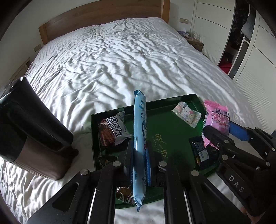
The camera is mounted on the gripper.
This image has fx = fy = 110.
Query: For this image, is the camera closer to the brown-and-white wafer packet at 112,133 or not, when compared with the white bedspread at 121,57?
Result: yes
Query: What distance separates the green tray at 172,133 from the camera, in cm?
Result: 25 cm or so.
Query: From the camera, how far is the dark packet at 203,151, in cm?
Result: About 20 cm.
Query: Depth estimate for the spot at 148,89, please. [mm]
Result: Approximately 315 mm.
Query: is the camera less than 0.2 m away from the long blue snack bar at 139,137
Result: yes
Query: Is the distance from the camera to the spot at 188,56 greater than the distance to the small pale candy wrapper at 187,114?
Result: yes
